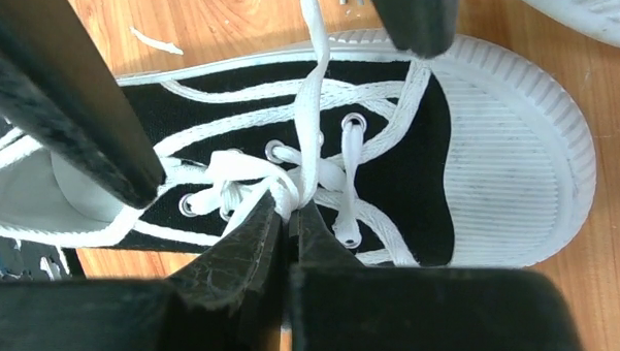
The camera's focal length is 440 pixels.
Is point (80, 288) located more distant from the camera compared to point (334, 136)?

No.

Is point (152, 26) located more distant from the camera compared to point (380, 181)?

Yes.

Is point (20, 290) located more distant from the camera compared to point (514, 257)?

No.

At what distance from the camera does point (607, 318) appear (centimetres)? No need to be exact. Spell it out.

Nineteen centimetres.

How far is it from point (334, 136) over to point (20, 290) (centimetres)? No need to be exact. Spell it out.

Thirteen centimetres.

